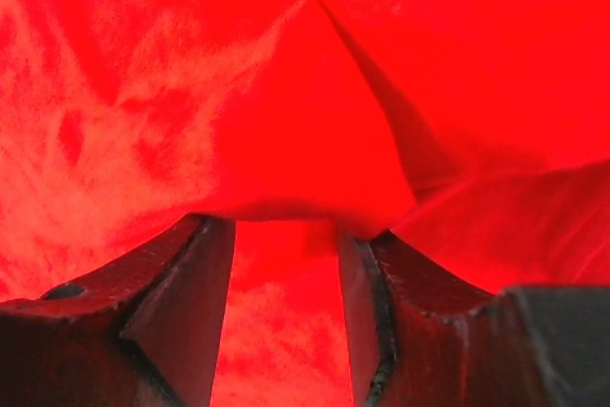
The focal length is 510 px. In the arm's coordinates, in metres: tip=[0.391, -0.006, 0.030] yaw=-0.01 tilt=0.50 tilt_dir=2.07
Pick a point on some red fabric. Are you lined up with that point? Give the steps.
Red fabric: pixel (430, 36)
Where the gripper would land: (284, 200)
Error right in the image ~ 0.037 m
Error up in the image ~ 0.049 m
Image right, in the arm's axes = (cos(yaw), sin(yaw)) = (cos(-0.01), sin(-0.01)) = (1.000, -0.010)
Image up, in the arm's axes = (-sin(yaw), cos(yaw)) = (0.010, 1.000)
Move = error right * image right + error up * image up = 0.037 * (1.000, -0.010) + 0.049 * (0.010, 1.000) = (0.037, 0.049) m
Goal = tip + move = (0.391, -0.006) + (0.037, 0.049) = (0.428, 0.043) m
Distance to move = sqrt(0.037**2 + 0.049**2) = 0.061 m
Lined up (within 0.02 m)? 0.061 >= 0.02, so no
